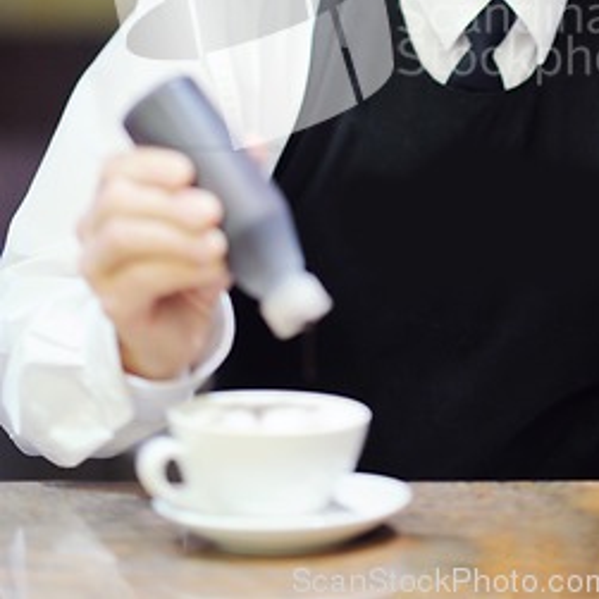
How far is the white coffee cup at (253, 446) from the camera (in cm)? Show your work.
Endpoints: (138, 449), (358, 458)
Real size: about 12.2 cm
Apparent size = sqrt((358 - 138)^2 + (458 - 449)^2) = 220 px
Focal length: about 2850 px
Distance = focal length * real size / apparent size = 2850 * 12.2 / 220 = 158.0 cm
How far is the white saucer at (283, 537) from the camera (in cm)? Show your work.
Endpoints: (163, 519), (410, 487)
Real size: about 13.8 cm
Apparent size = sqrt((410 - 163)^2 + (519 - 487)^2) = 249 px
Distance = focal length * real size / apparent size = 2850 * 13.8 / 249 = 158.0 cm
